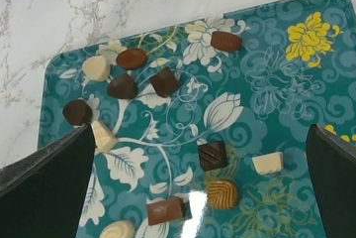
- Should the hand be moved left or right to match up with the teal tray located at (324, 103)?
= right
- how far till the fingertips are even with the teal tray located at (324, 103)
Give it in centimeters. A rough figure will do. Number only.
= 15
